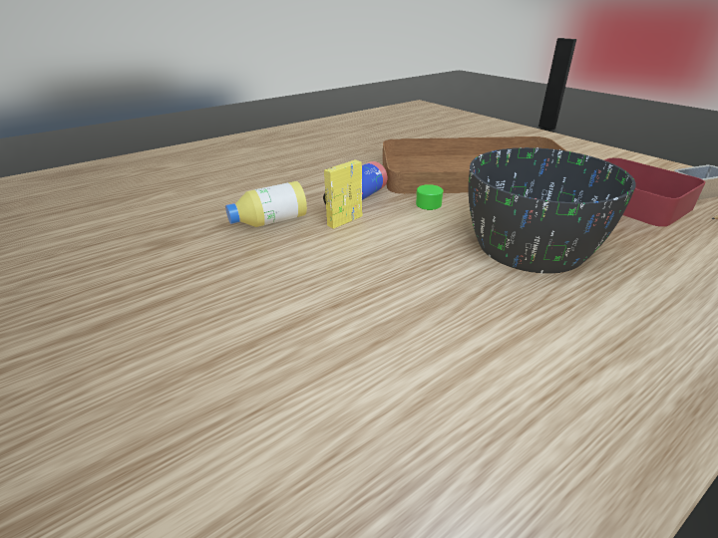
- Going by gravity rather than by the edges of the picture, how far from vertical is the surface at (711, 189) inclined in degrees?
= 0
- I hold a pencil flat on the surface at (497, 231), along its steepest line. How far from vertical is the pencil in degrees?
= 14
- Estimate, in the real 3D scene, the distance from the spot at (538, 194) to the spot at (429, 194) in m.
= 0.171
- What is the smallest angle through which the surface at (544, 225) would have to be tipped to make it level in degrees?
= 83
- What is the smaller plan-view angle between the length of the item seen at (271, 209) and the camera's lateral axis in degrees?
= 29
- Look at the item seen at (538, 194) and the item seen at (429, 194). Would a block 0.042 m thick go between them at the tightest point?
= Yes.
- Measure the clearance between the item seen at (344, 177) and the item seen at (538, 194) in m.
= 0.167
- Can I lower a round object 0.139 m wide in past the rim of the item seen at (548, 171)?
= Yes.
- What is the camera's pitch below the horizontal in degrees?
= 33
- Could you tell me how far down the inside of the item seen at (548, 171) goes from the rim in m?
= 0.109
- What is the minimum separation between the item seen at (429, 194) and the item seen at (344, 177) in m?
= 0.103
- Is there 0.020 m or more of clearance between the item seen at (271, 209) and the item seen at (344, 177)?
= Yes.
